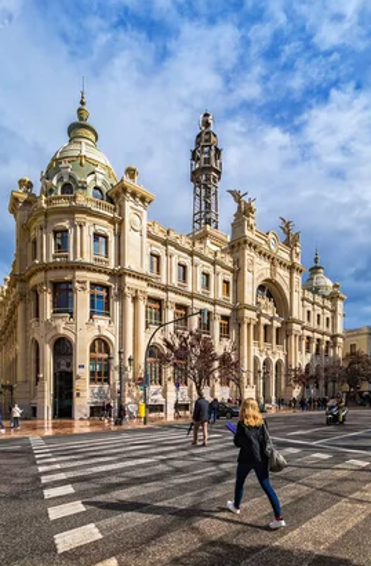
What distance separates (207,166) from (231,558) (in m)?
67.4

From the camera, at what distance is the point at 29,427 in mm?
21767

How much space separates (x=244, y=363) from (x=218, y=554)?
3923cm

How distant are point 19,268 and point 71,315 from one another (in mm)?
8453

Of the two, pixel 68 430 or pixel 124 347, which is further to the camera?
pixel 124 347

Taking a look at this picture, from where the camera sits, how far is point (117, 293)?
1256 inches

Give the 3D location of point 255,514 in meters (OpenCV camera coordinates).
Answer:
(1.03, 3.38, 5.51)

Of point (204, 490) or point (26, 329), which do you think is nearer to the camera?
point (204, 490)

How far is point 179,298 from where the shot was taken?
3760cm

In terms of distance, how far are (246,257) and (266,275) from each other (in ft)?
16.4

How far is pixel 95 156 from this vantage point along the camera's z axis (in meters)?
36.8

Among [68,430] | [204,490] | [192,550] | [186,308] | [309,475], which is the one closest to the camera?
[192,550]

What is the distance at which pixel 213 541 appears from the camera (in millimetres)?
4449

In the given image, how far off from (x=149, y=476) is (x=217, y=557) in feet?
13.5

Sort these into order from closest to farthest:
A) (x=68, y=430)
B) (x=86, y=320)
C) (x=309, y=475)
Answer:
(x=309, y=475) < (x=68, y=430) < (x=86, y=320)

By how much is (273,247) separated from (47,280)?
30076 mm

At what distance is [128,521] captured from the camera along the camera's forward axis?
5.10 meters

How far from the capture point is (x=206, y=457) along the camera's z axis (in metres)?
10.4

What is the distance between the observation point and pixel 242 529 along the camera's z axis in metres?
4.89

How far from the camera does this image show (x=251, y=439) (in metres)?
5.06

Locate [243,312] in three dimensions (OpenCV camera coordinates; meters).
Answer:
(6.28, 3.33, 43.20)

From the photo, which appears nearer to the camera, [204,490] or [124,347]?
[204,490]

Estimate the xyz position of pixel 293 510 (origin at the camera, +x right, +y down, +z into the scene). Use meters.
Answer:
(1.63, 3.44, 5.75)
